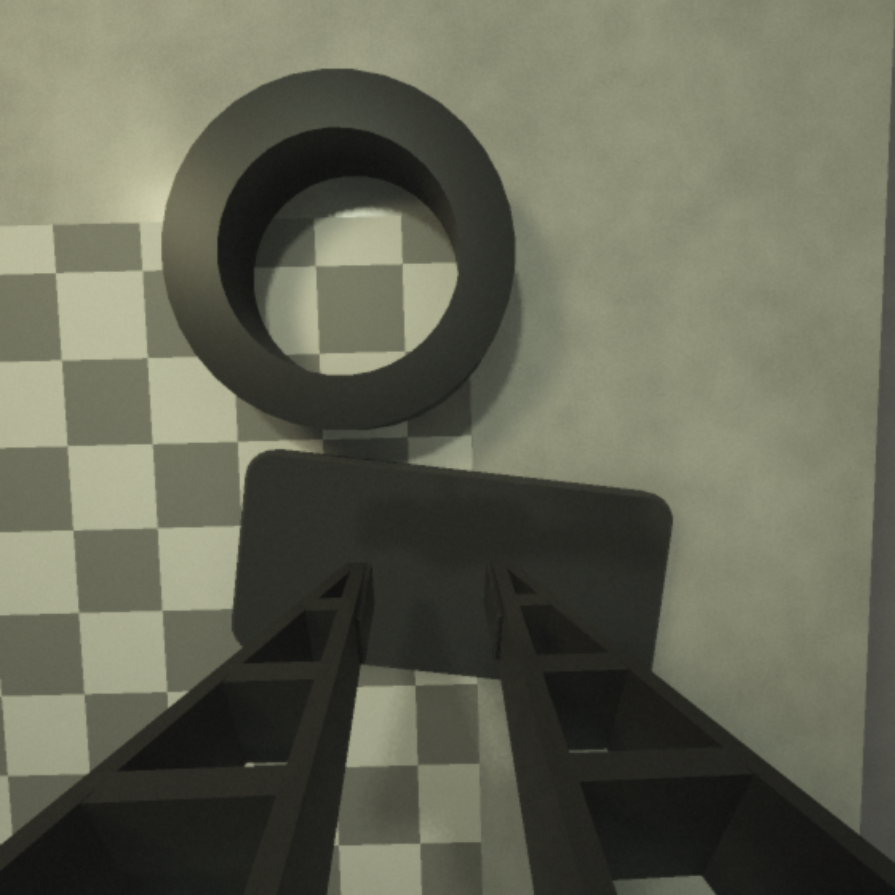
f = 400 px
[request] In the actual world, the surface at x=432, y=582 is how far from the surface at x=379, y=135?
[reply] roughly 0.148 m
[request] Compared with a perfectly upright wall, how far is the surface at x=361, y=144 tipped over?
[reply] roughly 0°
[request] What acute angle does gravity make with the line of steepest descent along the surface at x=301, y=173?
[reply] roughly 0°
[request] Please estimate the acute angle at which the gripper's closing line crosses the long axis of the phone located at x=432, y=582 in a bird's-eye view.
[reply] roughly 7°
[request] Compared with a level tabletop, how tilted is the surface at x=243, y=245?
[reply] roughly 90°
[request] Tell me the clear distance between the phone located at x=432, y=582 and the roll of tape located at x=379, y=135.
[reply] roughly 0.010 m
